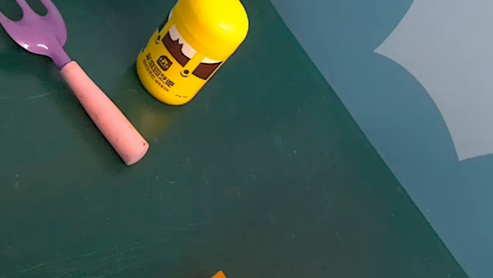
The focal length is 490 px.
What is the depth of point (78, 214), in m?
0.37
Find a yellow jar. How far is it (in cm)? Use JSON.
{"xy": [199, 34], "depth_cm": 44.7}
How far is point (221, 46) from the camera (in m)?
0.46
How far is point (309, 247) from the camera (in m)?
0.52
